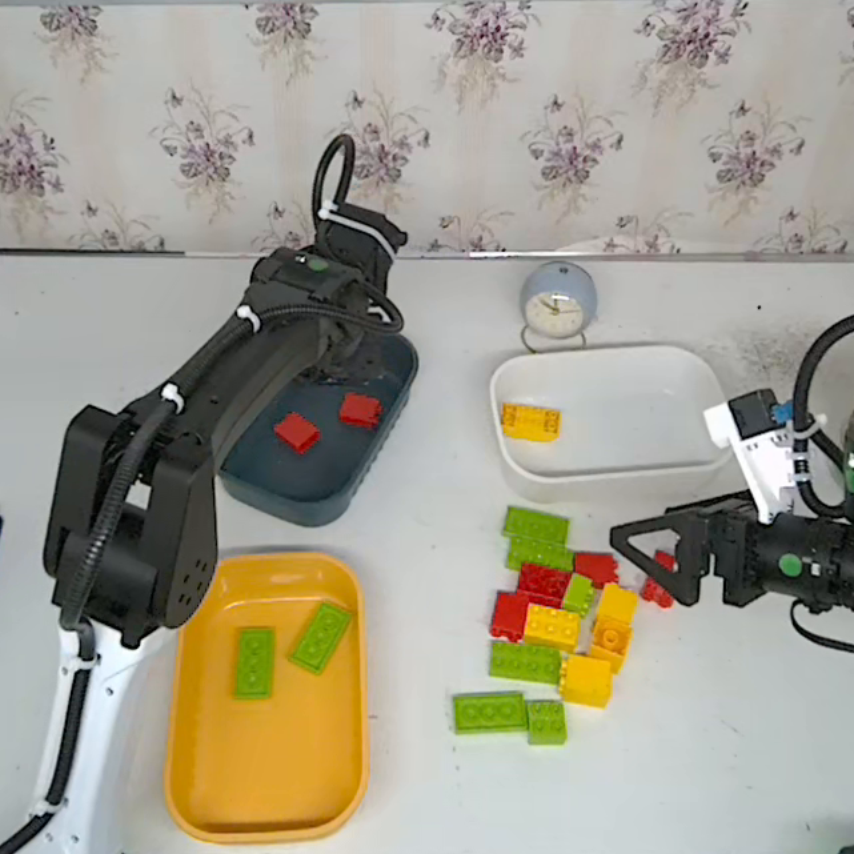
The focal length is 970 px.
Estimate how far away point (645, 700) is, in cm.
89.2
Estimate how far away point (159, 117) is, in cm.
115.3
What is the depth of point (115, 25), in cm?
107.7
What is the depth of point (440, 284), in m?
1.251
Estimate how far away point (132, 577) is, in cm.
59.3
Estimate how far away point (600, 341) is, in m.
1.160
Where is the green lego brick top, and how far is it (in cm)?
(529, 537), 98.0 cm
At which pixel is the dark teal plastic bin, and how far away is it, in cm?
(317, 452), 105.2 cm
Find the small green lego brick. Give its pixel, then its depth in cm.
(549, 720), 85.1 cm
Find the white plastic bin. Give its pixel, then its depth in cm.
(592, 424), 109.0 cm
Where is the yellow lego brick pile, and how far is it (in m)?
(585, 680), 0.865 m
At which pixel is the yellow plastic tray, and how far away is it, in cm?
(269, 660), 91.0 cm
